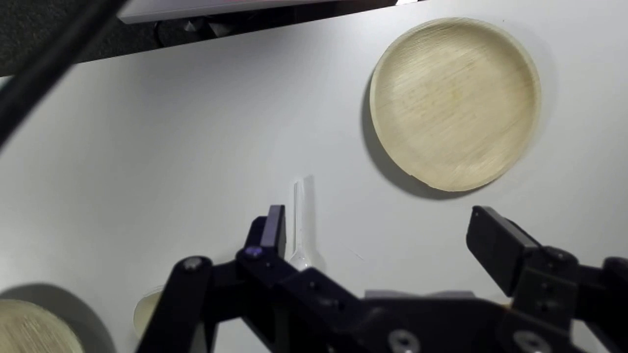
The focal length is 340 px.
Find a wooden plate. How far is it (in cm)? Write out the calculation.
Position in the image: (457, 87)
Edges: (411, 175), (496, 27)
Apparent span = √((496 - 411)² + (175 - 27)²) = 171 px
Real span ≈ 24.1 cm
Distance from the camera = focal length · real span / apparent span = 340 · 24.1 / 171 = 47.9 cm
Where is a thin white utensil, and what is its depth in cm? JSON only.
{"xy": [304, 185], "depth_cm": 51.1}
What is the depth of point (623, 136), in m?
0.52
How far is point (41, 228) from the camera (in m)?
0.51
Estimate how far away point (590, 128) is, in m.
0.52
